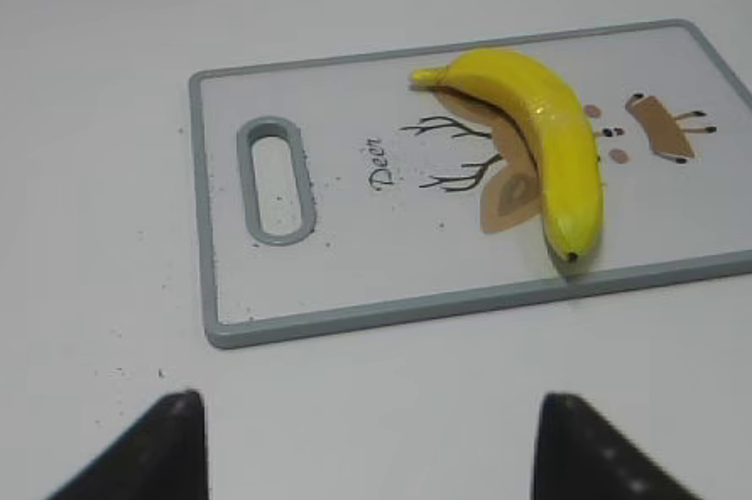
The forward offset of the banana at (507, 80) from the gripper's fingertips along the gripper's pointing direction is 41.2 cm.
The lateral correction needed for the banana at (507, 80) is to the right.
